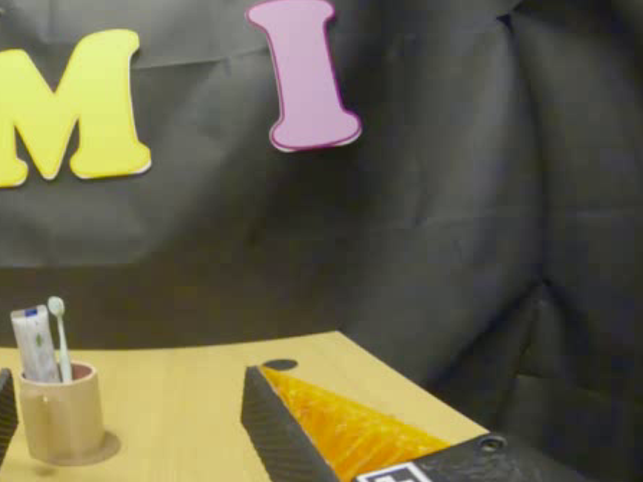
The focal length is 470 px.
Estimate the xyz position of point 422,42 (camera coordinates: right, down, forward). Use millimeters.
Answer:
(219, -396, 791)

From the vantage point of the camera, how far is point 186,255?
0.774 m

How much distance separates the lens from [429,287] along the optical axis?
0.839 meters

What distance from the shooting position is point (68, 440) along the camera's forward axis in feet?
1.203

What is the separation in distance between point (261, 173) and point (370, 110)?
232 mm

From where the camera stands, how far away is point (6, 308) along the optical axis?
72.2 cm

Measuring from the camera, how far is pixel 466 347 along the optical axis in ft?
2.824

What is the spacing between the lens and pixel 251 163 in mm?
759

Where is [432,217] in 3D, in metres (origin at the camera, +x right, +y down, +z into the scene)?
(0.204, -0.039, 0.825)

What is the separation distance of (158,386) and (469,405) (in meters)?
0.649

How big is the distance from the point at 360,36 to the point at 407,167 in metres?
0.274

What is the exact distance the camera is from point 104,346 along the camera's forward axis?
2.536 ft

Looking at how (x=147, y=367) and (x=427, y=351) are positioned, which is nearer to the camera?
(x=147, y=367)

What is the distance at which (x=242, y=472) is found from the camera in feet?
1.270

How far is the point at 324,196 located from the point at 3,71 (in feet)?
2.276

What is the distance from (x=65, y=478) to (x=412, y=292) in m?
0.648

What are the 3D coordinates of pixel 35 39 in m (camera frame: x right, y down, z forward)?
(-0.544, -0.458, 0.703)

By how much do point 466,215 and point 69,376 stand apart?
693 mm

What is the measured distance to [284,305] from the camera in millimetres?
827
